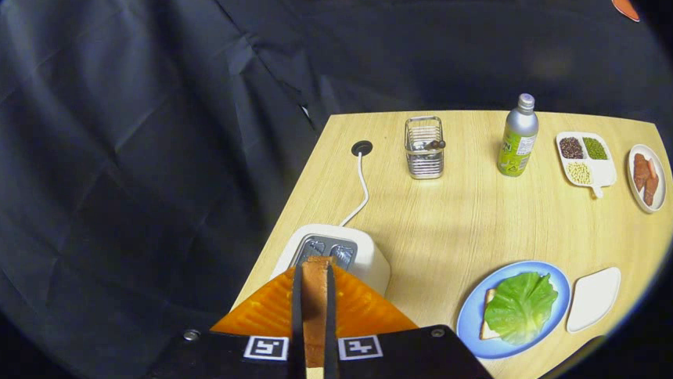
what is distance of the surface at (x=174, y=251) to the camera
Answer in centimetres. Round it. Spell it out.
sixty-eight centimetres
How much farther away does the surface at (x=341, y=207) sit than the surface at (x=370, y=268)? Answer in centimetres. Round it. Spell it out.
twenty-seven centimetres
Would you say the table at (x=361, y=148) lies more than 27 centimetres from where the camera is? Return a boolean.
true
